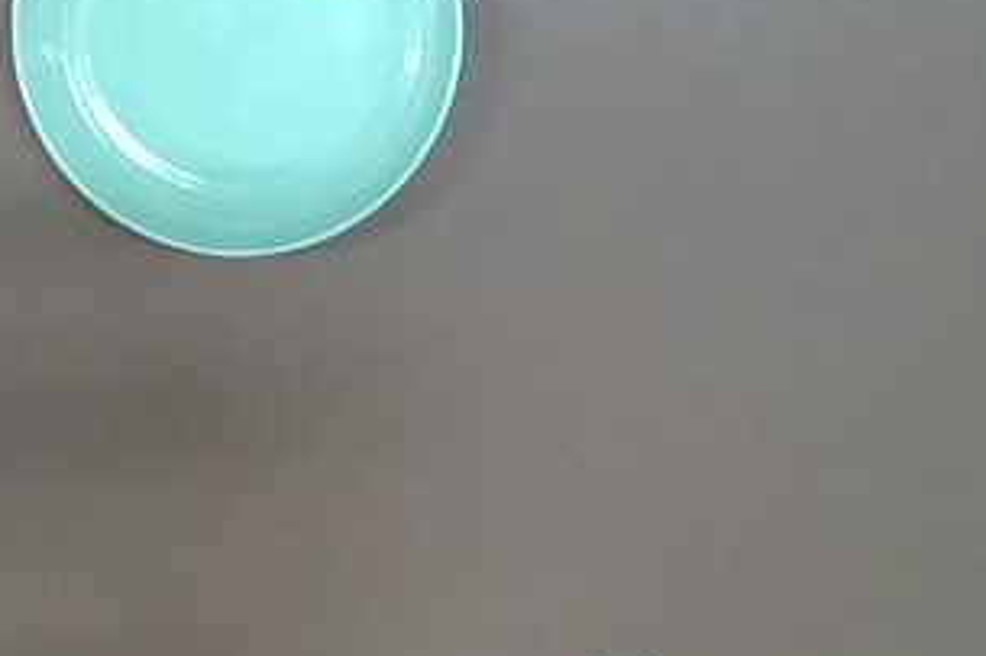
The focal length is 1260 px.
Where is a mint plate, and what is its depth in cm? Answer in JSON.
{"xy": [237, 30], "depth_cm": 56.9}
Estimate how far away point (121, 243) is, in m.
0.591
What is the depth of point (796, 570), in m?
0.605
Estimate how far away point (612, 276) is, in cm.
58.4
